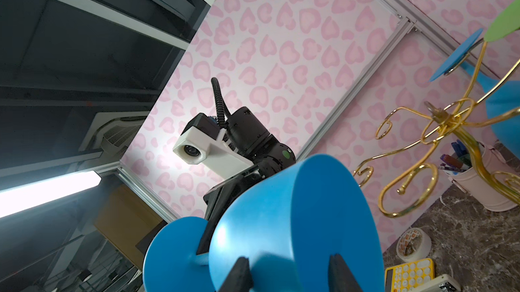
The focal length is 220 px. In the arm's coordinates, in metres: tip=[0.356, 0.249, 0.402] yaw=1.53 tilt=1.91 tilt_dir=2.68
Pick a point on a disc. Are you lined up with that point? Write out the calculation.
Disc: at (177, 280)
Going straight down, the gripper lands at: (288, 268)
Error right in the image ≈ -0.102 m
Error up in the image ≈ 0.098 m (measured in the arm's xy plane; from this camera angle, the point appears below the landing spot)
Image right, in the arm's axes = (cos(yaw), sin(yaw)) = (cos(1.53), sin(1.53)) = (0.041, 0.999)
Image up, in the arm's axes = (-sin(yaw), cos(yaw)) = (-0.999, 0.041)
Move = error right · image right + error up · image up = -0.102 · (0.041, 0.999) + 0.098 · (-0.999, 0.041) = (-0.102, -0.098) m
New position = tip + move = (0.356, 0.249) + (-0.102, -0.098) = (0.254, 0.151) m
Length of the move = √((-0.102)² + (-0.098)²) = 0.141 m
Lined up (within 0.02 m)? 0.141 ≥ 0.02, so no
